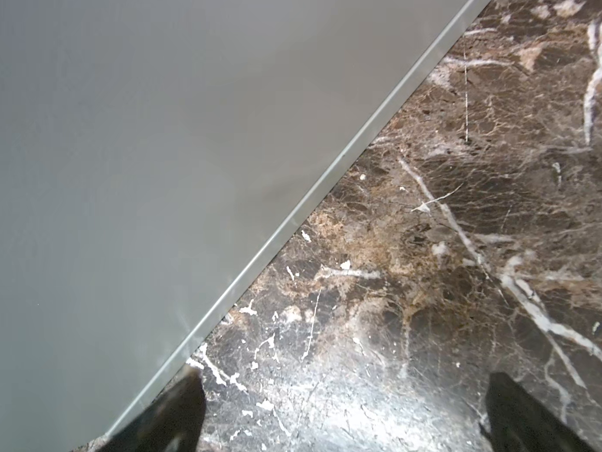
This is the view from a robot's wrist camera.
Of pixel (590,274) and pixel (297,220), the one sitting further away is pixel (297,220).
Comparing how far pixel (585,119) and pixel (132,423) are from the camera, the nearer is pixel (132,423).
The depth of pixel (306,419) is 195 mm.
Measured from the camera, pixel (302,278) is 209 mm away.
